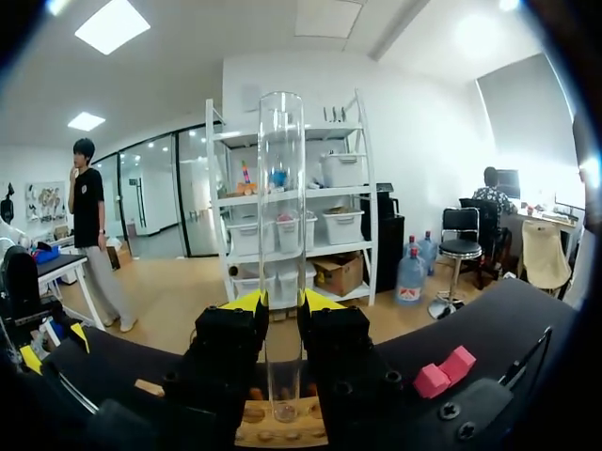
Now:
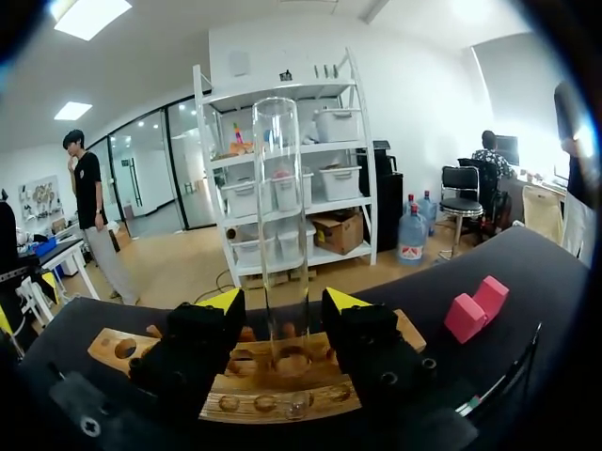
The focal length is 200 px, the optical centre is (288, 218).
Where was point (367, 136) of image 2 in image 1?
[371, 180]
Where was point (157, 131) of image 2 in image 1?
[166, 153]
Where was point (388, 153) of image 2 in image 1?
[390, 196]
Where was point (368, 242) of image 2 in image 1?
[367, 284]
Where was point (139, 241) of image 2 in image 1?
[140, 262]
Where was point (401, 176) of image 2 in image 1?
[402, 219]
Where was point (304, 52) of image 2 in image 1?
[314, 90]
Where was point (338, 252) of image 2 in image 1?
[337, 293]
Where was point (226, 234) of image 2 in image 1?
[228, 270]
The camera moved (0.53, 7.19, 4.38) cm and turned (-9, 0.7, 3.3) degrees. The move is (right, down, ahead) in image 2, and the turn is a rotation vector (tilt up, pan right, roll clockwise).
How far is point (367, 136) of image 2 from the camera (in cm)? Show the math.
Same point in image 1: (371, 180)
Lens distortion: too large to triangulate
Estimated depth ≈ 123.1 cm
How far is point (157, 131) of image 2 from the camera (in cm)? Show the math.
Same point in image 1: (166, 153)
Lens distortion: too large to triangulate
Estimated depth ≈ 281.3 cm
